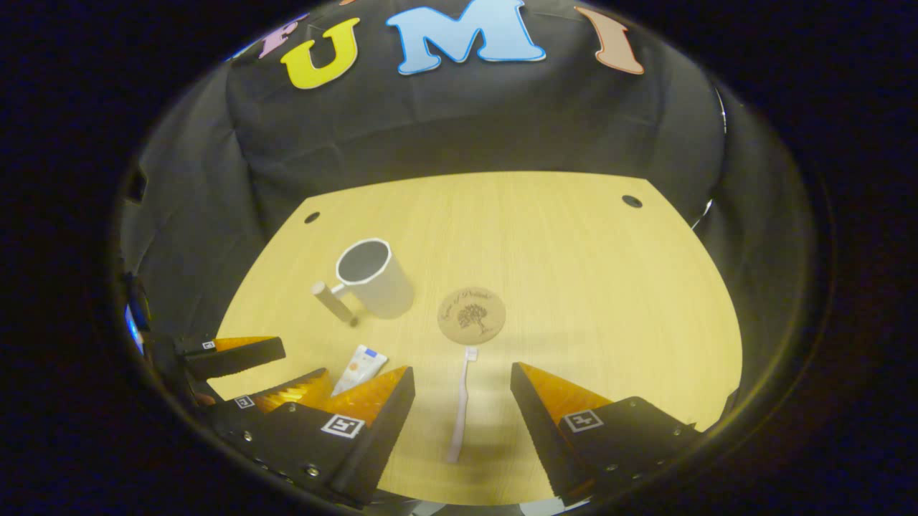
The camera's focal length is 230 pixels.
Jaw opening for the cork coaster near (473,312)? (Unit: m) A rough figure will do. 0.09 meters
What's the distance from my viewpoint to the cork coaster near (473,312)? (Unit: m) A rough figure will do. 0.28 meters
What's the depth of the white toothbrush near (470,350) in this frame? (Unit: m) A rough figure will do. 0.25 meters
